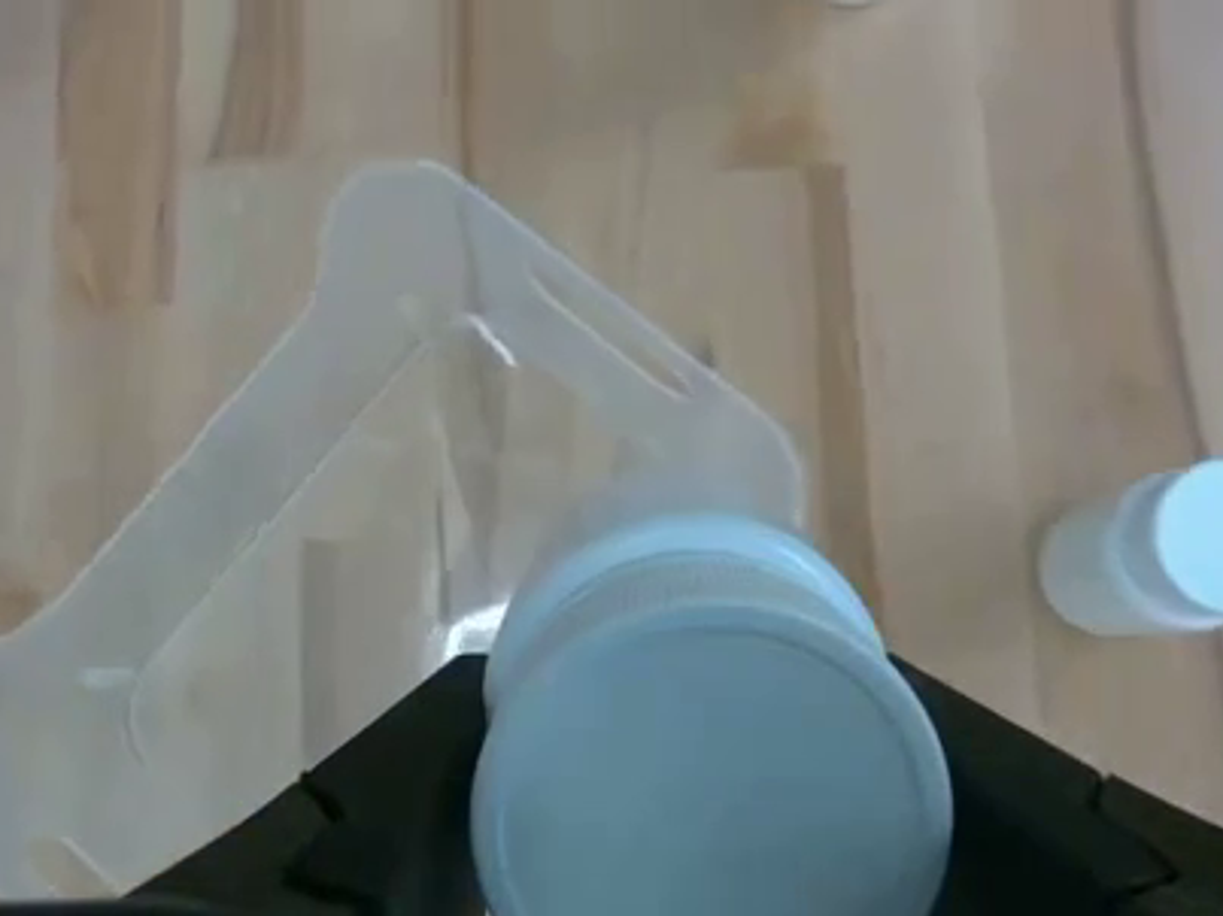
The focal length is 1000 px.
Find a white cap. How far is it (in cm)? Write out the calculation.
Pixel: (711, 790)
Opposite edges: (474, 800), (948, 800)
Size in pixels = 948 − 474 = 474 px
True size ≈ 3.9 cm
Depth = focal length × true size ÷ size in pixels = 1000 × 3.9 ÷ 474 = 8.2 cm
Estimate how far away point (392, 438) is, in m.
0.32
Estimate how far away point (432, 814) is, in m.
0.07
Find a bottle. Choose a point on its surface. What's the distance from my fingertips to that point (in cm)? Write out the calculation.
Where the fingertips would meet: at (698, 712), depth ≈ 10.9 cm
Bottle: at (1175, 556), depth ≈ 22.6 cm
Forward = object depth − fingertip depth = 22.6 − 10.9 = 11.7 cm
Right of the fingertips ≈ 12.1 cm
Down from the fingertips ≈ -1.6 cm
Total distance = √(forward² + right² + down²) = √(11.7² + 12.1² + (-1.6)²) = 16.9 cm
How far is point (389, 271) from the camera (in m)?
0.32
